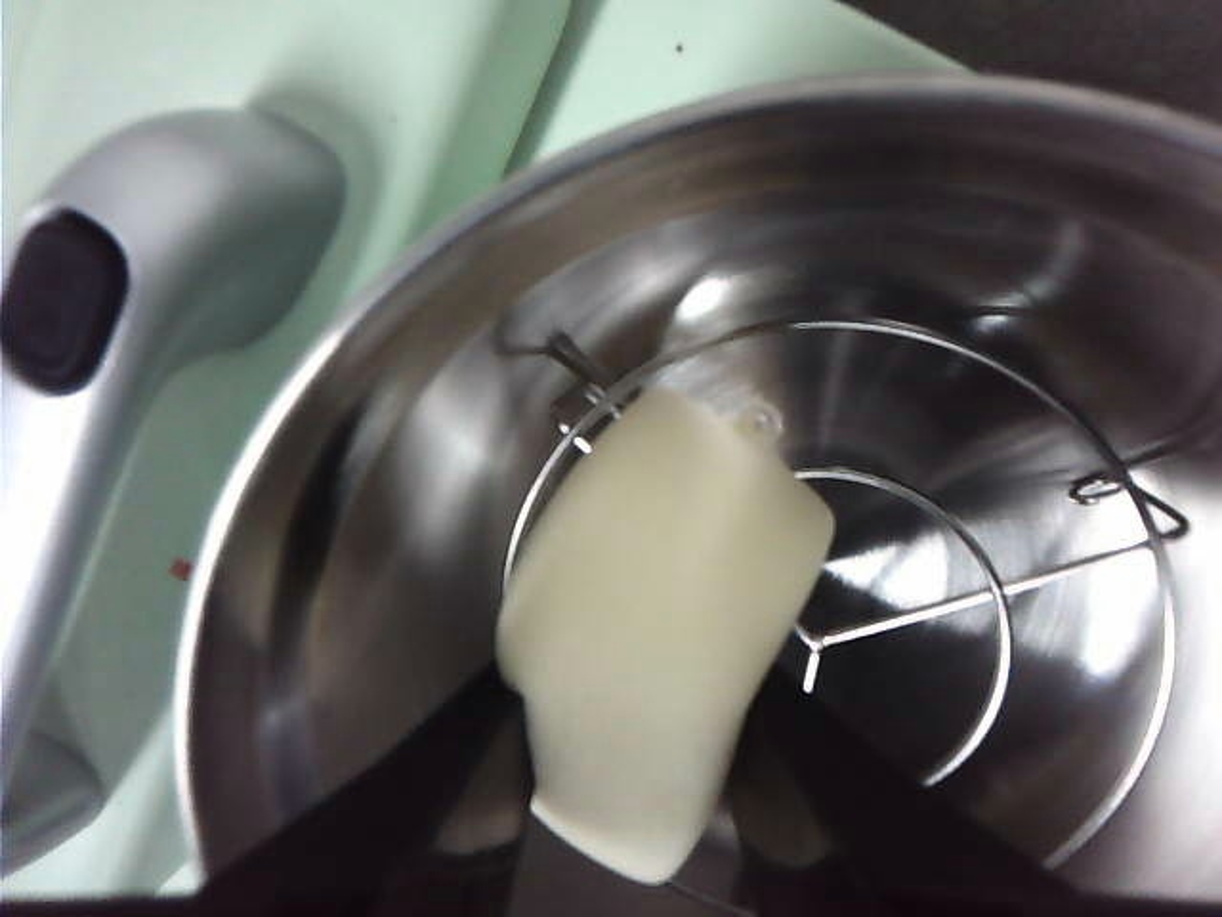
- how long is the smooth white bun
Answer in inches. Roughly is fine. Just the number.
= 2
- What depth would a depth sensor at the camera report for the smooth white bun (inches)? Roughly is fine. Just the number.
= 4
